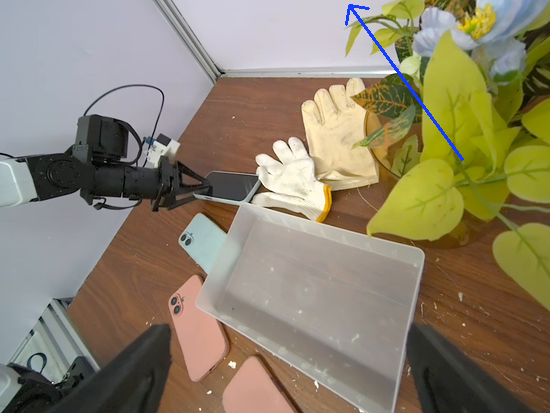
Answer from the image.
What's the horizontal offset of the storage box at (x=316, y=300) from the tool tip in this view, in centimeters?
right by 6.2
